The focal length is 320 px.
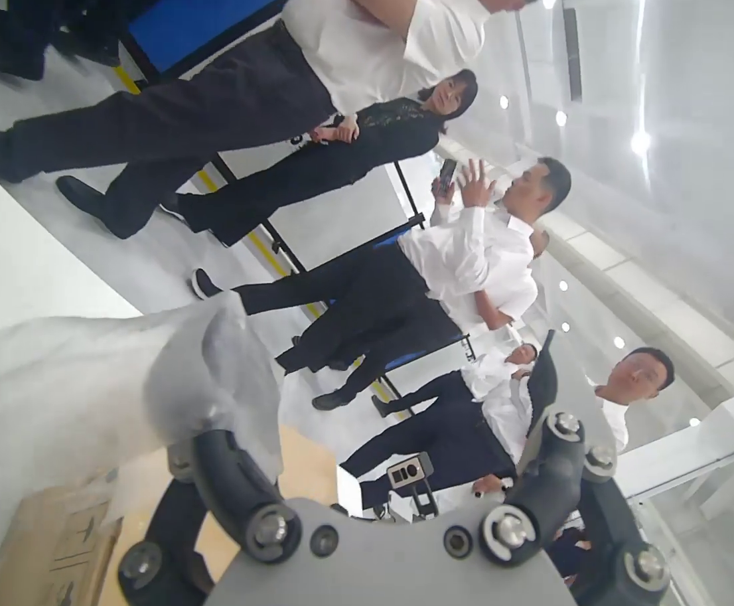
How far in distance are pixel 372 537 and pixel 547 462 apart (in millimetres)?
42

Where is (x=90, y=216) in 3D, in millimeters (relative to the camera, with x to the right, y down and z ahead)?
(-1033, -324, 1215)

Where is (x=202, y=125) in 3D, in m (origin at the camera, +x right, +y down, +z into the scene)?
(-0.408, -0.441, 0.814)

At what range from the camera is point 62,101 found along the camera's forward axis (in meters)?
1.319

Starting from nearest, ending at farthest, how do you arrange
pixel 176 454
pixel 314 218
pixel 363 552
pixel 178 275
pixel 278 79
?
pixel 363 552 < pixel 176 454 < pixel 278 79 < pixel 178 275 < pixel 314 218

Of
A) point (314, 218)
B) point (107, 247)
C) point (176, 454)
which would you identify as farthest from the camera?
point (314, 218)

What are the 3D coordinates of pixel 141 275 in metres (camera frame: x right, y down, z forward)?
(-0.911, -0.112, 1.317)

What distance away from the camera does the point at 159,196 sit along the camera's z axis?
1175 mm

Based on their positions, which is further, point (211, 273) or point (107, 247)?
point (211, 273)

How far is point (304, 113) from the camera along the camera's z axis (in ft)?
2.788

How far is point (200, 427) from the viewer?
0.076m

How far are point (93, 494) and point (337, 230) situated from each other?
2.385 metres

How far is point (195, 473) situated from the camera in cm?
6.9

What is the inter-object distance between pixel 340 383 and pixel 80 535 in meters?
2.493

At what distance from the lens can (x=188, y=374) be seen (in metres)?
0.083

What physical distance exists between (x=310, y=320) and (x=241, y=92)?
78.63 inches

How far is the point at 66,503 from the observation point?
0.773ft

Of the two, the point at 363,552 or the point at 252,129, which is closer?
the point at 363,552

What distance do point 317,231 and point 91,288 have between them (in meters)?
2.105

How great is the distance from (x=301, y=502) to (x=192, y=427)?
1.32 inches

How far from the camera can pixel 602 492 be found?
0.065 meters

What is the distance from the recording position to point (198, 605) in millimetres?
58
